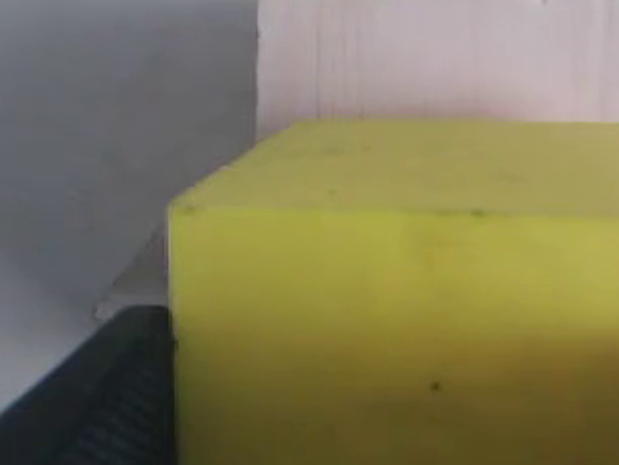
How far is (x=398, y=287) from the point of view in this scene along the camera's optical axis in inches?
4.06

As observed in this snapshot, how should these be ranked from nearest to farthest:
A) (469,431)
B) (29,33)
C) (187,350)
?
(469,431) → (187,350) → (29,33)

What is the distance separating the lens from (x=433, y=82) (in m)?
0.180

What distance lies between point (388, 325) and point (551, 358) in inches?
0.66

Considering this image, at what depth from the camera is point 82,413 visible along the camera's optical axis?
9.3cm

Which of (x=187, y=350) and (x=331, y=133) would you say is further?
(x=331, y=133)

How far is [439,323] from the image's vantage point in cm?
10.3

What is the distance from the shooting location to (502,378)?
102mm

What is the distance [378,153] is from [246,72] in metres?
0.148

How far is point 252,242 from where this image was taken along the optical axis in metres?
0.105

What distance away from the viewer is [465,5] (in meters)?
0.175

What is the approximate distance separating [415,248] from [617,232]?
0.020 m

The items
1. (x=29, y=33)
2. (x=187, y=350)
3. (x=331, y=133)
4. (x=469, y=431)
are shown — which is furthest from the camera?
(x=29, y=33)

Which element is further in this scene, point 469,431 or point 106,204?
point 106,204

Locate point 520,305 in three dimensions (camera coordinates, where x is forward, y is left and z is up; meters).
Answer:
(0.101, -0.021, -0.007)

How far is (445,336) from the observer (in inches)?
4.08

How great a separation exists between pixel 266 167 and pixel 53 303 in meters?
0.200

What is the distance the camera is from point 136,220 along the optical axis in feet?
0.988

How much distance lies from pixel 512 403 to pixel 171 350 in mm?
38

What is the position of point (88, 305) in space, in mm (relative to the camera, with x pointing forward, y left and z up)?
(312, 65, -21)

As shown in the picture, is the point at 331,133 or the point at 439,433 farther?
the point at 331,133

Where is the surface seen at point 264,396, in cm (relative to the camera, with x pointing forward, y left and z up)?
(10.9, 0.4, -1.7)

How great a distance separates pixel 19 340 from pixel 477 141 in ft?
0.687
